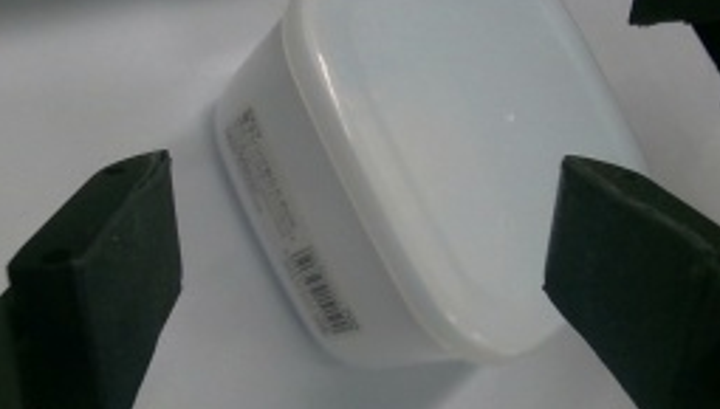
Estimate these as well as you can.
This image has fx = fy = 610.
- So is the spot at pixel [472, 359] further from the camera than 200 mm, would you say?
- no
- Between the spot at pixel [182, 379] and the spot at pixel [447, 193], how far is it (mm)? Tell me briefly.
- Looks like 86 mm.
- Does the gap between the lens and the spot at pixel [566, 258] exceed 71 mm?
- yes
- What depth would a depth sensor at the camera report for the spot at pixel [478, 77] (mm)? Tell me briefly.
- 177 mm or so.
